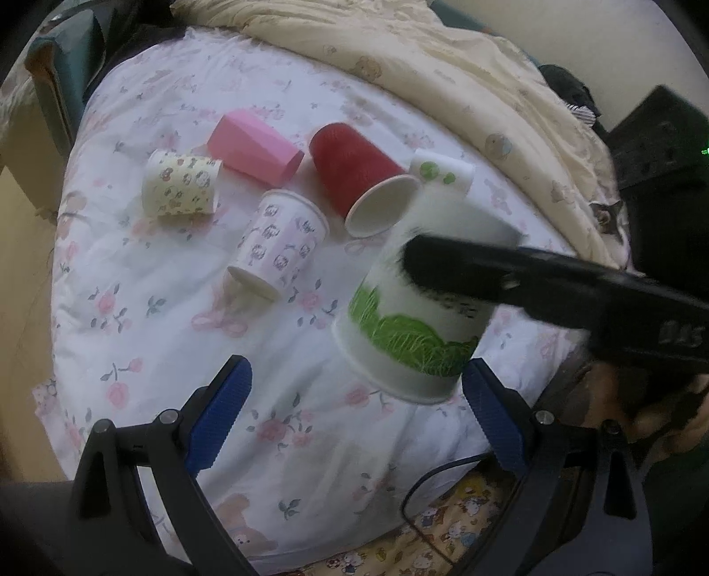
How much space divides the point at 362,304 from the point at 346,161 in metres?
0.185

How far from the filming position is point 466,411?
0.756 ft

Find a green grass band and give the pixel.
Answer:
(411, 323)

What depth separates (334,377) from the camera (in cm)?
22.2

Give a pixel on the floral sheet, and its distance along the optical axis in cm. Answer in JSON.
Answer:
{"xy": [133, 319], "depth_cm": 17.5}

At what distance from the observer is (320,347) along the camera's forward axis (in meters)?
0.230

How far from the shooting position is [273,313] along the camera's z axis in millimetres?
228

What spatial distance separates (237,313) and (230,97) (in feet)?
1.131

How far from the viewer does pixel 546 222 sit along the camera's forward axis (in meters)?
0.417

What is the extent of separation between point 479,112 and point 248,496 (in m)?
0.609

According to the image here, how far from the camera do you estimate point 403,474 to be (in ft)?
0.628

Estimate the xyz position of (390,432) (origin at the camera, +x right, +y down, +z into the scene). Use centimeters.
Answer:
(2.9, 12.4, 20.5)

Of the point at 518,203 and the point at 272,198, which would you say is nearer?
the point at 272,198

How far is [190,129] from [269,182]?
161 millimetres

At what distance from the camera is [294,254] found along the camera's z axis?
0.202m

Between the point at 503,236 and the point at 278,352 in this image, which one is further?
the point at 278,352

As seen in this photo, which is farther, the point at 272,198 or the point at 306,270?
the point at 306,270

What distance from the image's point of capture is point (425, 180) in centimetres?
32.2

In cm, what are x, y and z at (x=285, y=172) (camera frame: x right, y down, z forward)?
(-7.4, -11.5, 25.9)
